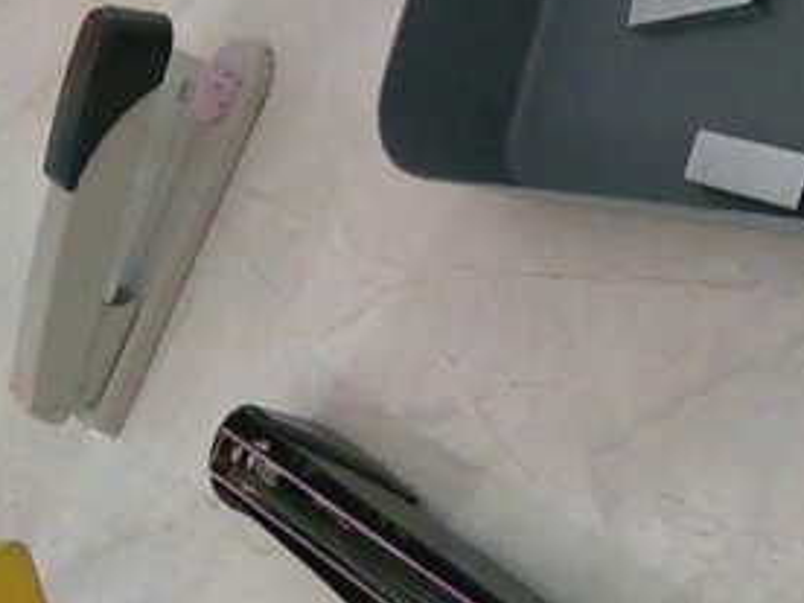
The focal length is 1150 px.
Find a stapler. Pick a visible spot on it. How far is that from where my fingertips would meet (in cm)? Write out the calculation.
Where the fingertips would meet: pixel (549, 598), depth ≈ 9.3 cm
Stapler: pixel (152, 120), depth ≈ 39.5 cm
Forward = object depth - fingertip depth = 39.5 - 9.3 = 30.2 cm
Right of the fingertips ≈ -13.2 cm
Down from the fingertips ≈ -5.1 cm
Distance = sqrt(forward^2 + right^2 + down^2) = sqrt(30.2^2 + (-13.2)^2 + (-5.1)^2) = 33.4 cm
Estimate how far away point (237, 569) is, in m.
0.343
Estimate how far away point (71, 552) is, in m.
0.410
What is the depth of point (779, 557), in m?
0.229
